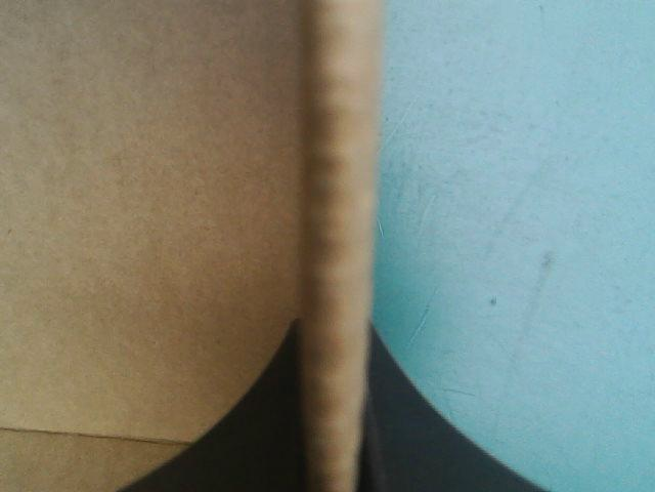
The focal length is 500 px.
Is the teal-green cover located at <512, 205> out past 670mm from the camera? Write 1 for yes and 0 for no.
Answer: 0
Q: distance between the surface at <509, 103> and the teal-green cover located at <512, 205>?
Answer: Approx. 61mm.
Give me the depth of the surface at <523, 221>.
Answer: Approx. 296mm.
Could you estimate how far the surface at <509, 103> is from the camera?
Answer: Approx. 302mm.
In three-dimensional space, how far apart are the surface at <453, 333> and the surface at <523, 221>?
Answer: Approx. 77mm.
